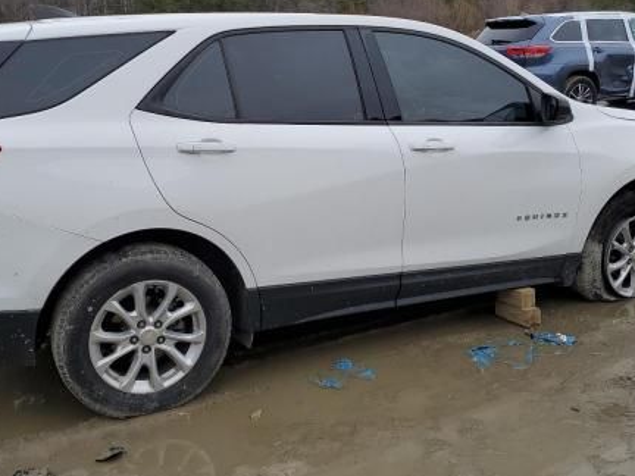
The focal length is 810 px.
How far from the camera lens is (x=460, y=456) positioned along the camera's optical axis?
126 inches

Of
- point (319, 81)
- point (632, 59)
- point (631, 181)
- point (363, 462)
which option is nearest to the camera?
point (363, 462)

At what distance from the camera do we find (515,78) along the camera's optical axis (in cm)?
423

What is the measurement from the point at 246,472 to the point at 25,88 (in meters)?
1.75

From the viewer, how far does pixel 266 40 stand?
3686 mm

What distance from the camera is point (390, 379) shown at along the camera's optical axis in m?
3.86

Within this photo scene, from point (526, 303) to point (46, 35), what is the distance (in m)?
2.79

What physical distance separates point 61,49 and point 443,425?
7.34ft

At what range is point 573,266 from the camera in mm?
4536

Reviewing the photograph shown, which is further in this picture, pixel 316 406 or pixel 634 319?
pixel 634 319

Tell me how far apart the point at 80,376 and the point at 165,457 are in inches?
19.3

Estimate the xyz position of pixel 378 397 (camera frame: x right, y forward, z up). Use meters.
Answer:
(0.27, 3.69, -0.72)

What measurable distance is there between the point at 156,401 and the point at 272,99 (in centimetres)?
143

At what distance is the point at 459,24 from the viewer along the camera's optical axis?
49.0 metres

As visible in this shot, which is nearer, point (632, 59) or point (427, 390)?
point (427, 390)

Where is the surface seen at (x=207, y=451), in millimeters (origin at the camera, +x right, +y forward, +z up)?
(-439, 3247, -854)

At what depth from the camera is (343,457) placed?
3187mm

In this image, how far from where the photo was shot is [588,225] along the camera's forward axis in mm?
4493

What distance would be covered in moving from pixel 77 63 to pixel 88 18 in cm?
48

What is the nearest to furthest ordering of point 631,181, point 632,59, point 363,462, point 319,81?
point 363,462 < point 319,81 < point 631,181 < point 632,59

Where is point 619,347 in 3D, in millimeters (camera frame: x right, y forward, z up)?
(1551, 4212, -561)

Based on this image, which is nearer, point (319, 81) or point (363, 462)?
point (363, 462)

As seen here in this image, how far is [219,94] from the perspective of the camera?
3503 millimetres
